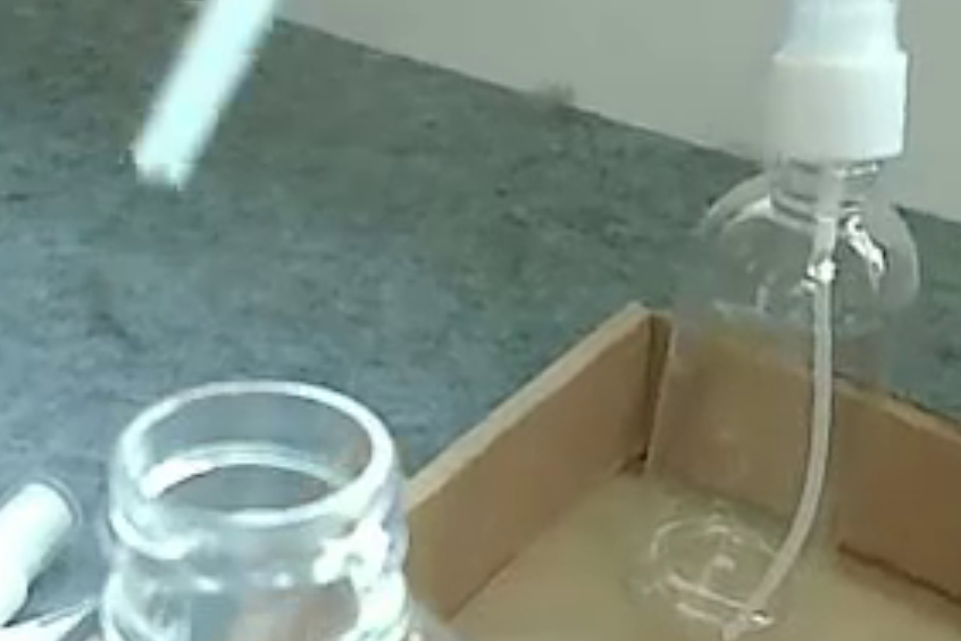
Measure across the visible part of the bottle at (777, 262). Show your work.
Physical size: about 4.0 cm
Opposite edges: (697, 237), (912, 305)
Size in the image = sqrt((912 - 697)^2 + (305 - 237)^2) = 225 px
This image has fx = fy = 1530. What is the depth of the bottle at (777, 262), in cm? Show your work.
Distance = focal length * physical size / size in the image = 1530 * 4.0 / 225 = 27.2 cm
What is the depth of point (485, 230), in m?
0.447
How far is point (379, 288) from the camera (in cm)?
42.2
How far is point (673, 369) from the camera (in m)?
0.303
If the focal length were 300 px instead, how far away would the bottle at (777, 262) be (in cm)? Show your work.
Distance = focal length * physical size / size in the image = 300 * 4.0 / 225 = 5.3 cm
